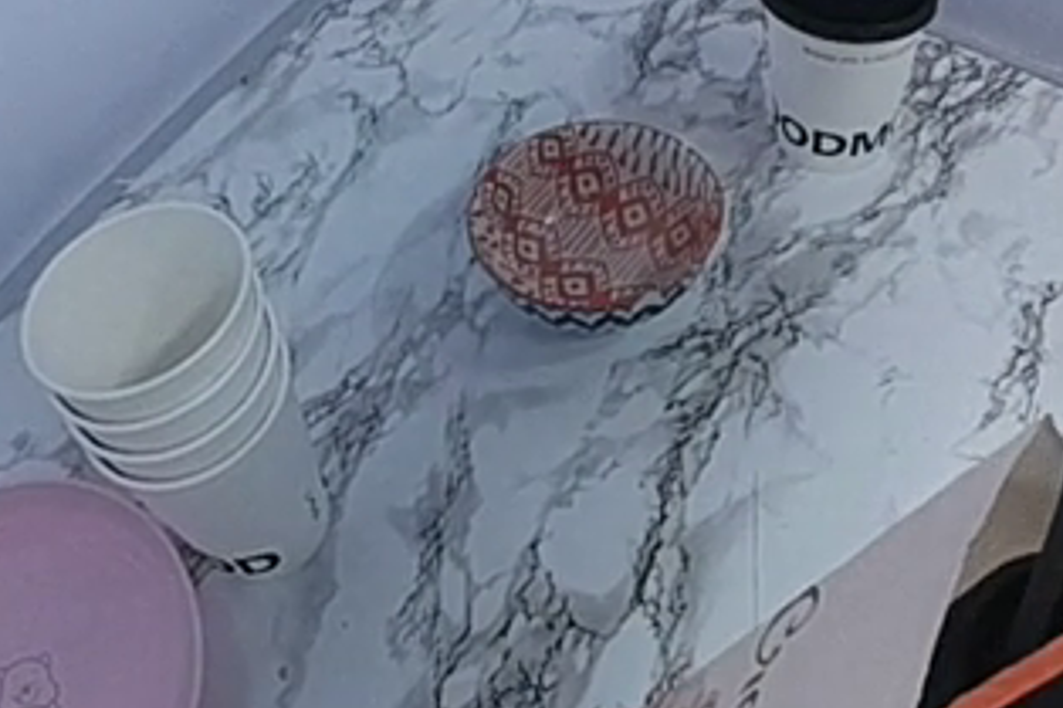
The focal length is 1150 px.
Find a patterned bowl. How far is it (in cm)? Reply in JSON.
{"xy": [597, 218], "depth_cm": 56.8}
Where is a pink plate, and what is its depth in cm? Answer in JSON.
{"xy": [18, 682], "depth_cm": 44.9}
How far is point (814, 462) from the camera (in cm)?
50.9
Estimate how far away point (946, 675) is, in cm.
15.8
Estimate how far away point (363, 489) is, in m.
0.51
